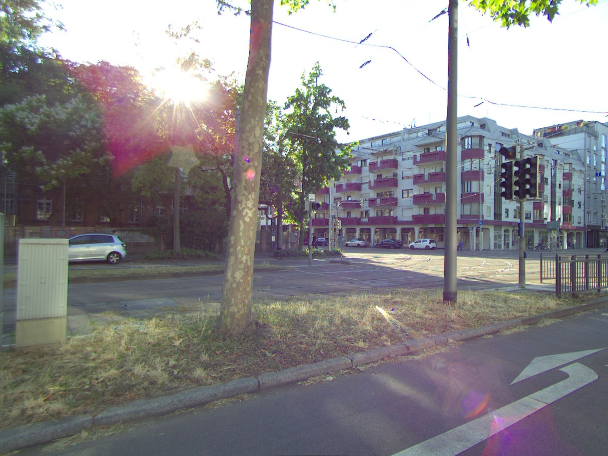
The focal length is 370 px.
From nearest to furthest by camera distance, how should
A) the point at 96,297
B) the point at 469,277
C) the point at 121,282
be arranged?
the point at 96,297
the point at 121,282
the point at 469,277

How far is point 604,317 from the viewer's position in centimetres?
662

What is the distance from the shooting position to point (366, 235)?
218 ft

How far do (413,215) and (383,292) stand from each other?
154 ft

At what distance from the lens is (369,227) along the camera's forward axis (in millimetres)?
60980

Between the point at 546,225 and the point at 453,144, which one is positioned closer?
the point at 453,144

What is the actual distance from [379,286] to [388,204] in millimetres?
49768

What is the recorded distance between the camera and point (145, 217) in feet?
140

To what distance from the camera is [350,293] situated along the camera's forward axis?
8.75m

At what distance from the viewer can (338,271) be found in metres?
15.2

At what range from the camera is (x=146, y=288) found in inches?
410

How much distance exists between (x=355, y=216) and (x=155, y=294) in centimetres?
5414

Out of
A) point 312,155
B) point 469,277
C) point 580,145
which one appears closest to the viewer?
point 469,277

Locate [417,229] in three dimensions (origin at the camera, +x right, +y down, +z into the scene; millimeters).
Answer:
(17952, 203, 58664)

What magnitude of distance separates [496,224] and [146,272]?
50.6 meters

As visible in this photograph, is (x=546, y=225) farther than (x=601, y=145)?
No

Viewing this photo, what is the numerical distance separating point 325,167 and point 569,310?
20.1 metres

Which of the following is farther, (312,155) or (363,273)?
(312,155)

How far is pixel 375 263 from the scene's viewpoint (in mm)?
19003

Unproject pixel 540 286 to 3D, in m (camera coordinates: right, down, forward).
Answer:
(6.40, 1.52, 9.91)

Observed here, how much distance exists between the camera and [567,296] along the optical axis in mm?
8034

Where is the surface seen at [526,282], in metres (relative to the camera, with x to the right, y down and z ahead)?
(6.87, 1.61, 11.29)

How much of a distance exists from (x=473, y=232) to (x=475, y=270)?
1595 inches
